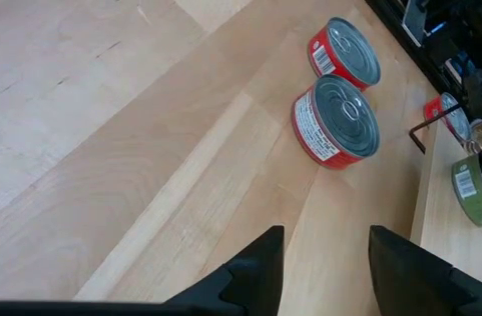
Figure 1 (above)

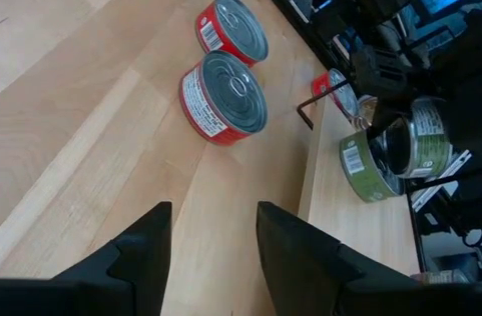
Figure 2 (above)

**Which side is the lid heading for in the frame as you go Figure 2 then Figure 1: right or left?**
Right.

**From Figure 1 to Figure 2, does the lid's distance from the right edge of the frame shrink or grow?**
Grow.

